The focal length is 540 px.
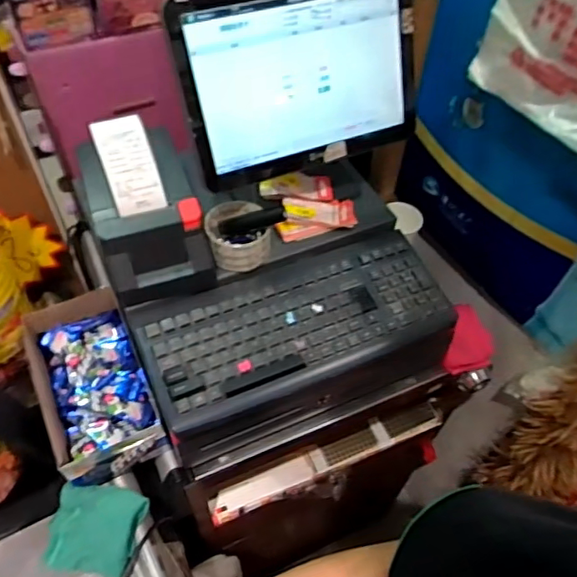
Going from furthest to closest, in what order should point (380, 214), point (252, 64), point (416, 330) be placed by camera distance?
point (380, 214) → point (416, 330) → point (252, 64)

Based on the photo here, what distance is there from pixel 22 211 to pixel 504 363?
82.1cm

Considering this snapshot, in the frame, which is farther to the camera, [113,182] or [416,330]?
[416,330]

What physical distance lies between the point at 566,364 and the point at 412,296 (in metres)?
0.29

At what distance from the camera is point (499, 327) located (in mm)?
908

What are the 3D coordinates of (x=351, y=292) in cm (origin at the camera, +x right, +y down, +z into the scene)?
(8.3, 0.7, 70.5)

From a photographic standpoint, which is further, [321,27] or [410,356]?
[410,356]

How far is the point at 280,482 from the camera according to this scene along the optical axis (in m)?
0.89

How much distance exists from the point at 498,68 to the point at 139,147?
446 mm

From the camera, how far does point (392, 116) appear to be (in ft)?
2.38

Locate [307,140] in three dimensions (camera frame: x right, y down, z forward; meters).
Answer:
(0.024, -0.179, 0.678)

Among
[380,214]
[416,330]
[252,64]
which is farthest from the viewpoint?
[380,214]

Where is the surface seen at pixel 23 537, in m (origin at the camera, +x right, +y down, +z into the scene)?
(-0.314, 0.296, 0.624)

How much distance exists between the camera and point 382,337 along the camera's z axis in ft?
2.24

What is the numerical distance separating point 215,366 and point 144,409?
13.5cm

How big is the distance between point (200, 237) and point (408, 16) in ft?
1.20

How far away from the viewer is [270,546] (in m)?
1.34

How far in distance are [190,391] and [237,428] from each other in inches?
3.73

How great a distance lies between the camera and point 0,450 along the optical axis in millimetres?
590

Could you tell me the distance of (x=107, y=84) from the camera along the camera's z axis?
0.84 m

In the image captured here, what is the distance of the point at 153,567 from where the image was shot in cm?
60.1

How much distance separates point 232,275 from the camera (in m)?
0.70

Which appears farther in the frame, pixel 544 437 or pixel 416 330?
pixel 544 437
